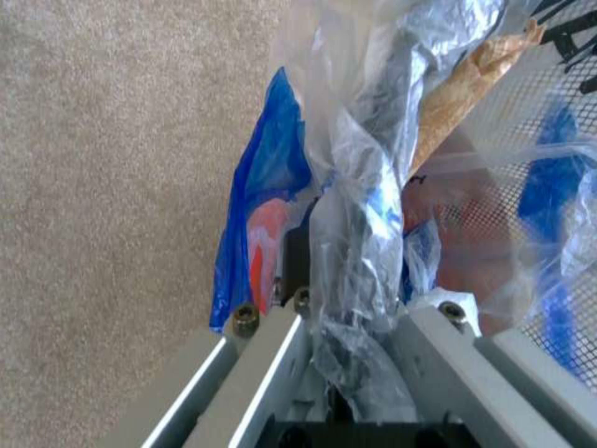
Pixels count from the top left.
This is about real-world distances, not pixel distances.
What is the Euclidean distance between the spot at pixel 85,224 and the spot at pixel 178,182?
0.096 meters
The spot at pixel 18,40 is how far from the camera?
0.305 meters
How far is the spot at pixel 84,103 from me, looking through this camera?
0.319 meters
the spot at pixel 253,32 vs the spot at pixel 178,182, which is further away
The spot at pixel 253,32
